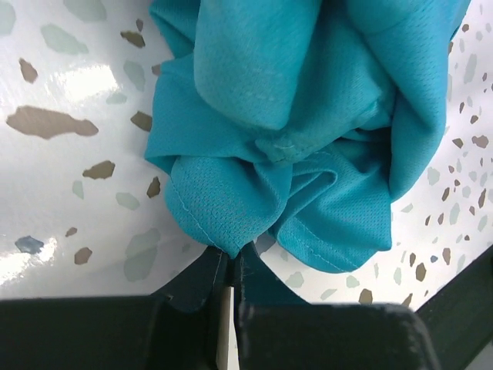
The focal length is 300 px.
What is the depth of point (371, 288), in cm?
23.8
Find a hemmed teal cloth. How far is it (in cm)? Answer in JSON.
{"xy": [298, 115], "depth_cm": 9.7}
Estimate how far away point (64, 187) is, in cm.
12.8
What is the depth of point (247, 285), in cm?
8.0
